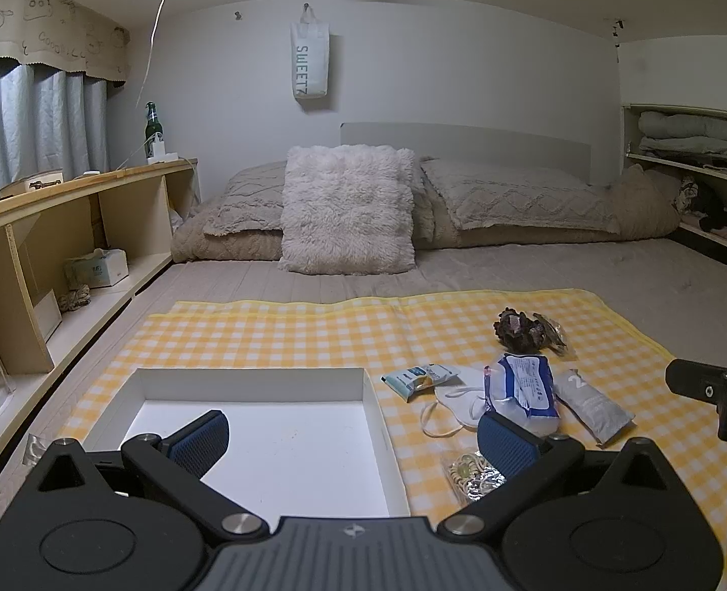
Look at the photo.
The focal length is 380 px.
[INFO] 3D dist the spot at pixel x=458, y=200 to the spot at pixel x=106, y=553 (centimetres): 121.6
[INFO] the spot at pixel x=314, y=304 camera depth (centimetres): 79.2
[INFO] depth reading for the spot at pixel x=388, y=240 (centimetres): 95.5
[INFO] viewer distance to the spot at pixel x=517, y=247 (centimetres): 115.9
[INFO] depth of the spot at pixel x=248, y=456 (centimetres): 37.2
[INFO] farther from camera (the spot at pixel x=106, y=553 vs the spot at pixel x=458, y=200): spot at pixel x=458, y=200
